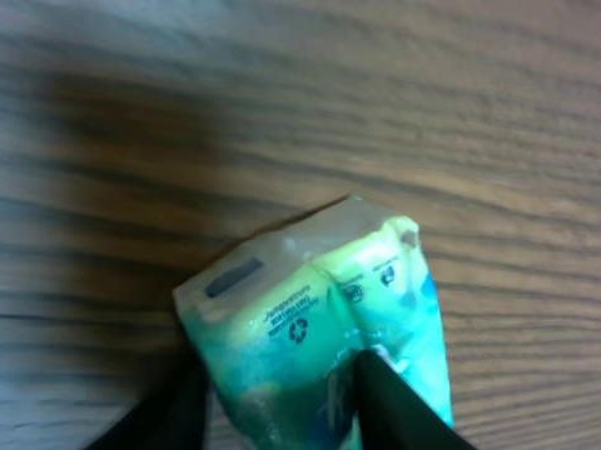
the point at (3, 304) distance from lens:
3.1 inches
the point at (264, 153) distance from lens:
3.6 inches
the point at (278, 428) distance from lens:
3.1 inches
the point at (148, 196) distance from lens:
3.3 inches
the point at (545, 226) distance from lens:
5.3 inches
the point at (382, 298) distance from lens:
3.5 inches
